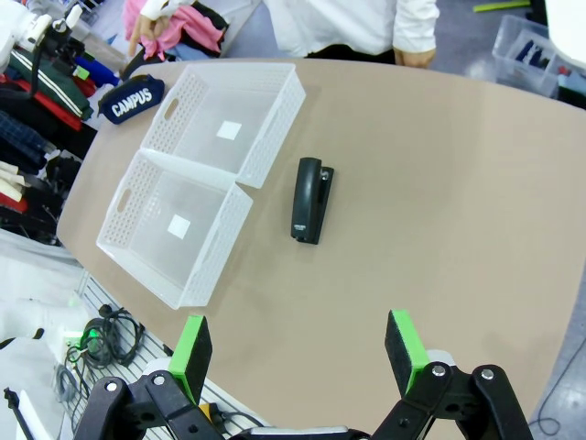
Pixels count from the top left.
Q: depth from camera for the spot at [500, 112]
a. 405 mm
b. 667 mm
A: a
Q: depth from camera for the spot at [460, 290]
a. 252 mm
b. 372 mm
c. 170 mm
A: b
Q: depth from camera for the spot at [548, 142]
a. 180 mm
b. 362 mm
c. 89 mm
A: b
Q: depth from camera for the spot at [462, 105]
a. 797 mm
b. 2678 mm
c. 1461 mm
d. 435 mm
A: d
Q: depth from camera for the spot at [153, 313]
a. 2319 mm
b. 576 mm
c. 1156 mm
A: b
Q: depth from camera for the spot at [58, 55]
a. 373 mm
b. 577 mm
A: b
